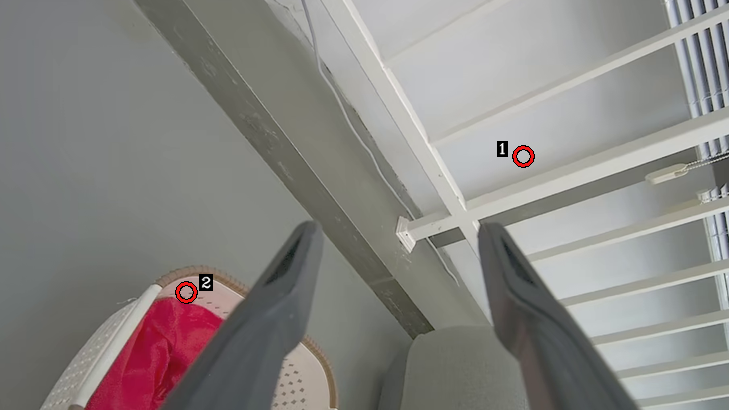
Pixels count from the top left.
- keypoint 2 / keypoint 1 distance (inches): 36.6
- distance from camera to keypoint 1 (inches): 42.1
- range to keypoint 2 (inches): 16.7
